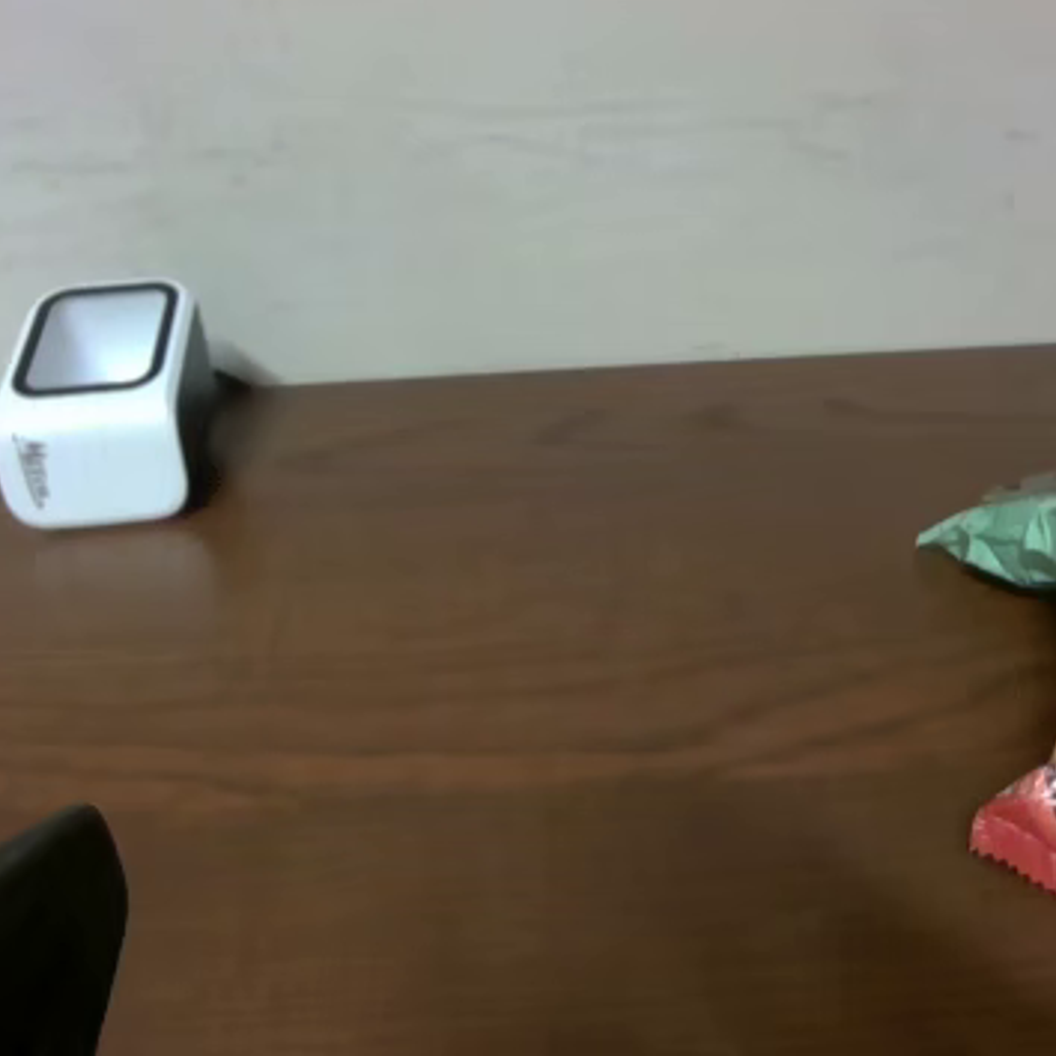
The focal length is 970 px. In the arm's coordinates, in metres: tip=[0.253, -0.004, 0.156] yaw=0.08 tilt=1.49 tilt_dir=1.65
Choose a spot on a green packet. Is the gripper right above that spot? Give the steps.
Green packet: at (1006, 535)
Spot straight below the gripper: below the picture
Error right in the picture ≈ 0.167 m
Error up in the picture ≈ 0.271 m
Picture right, in the arm's axes = (cos(yaw), sin(yaw)) = (cos(0.08), sin(0.08)) = (0.997, 0.080)
Picture up, in the arm's axes = (-sin(yaw), cos(yaw)) = (-0.080, 0.997)
Move = error right · picture right + error up · picture up = 0.167 · (0.997, 0.080) + 0.271 · (-0.080, 0.997) = (0.145, 0.284) m
Target = tip + move = (0.253, -0.004) + (0.145, 0.284) = (0.398, 0.280) m
Length of the move = √(0.145² + 0.284²) = 0.319 m
Lined up (within 0.02 m)? 0.319 ≥ 0.02, so no
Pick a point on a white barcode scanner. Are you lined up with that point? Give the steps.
White barcode scanner: at (102, 401)
Spot straight below the gripper: below the picture
Error right in the picture ≈ -0.219 m
Error up in the picture ≈ 0.337 m
Picture right, in the arm's axes = (cos(yaw), sin(yaw)) = (cos(0.08), sin(0.08)) = (0.997, 0.080)
Picture up, in the arm's axes = (-sin(yaw), cos(yaw)) = (-0.080, 0.997)
Move = error right · picture right + error up · picture up = -0.219 · (0.997, 0.080) + 0.337 · (-0.080, 0.997) = (-0.245, 0.318) m
Target = tip + move = (0.253, -0.004) + (-0.245, 0.318) = (0.008, 0.314) m
Length of the move = √((-0.245)² + 0.318²) = 0.401 m
Lined up (within 0.02 m)? 0.401 ≥ 0.02, so no
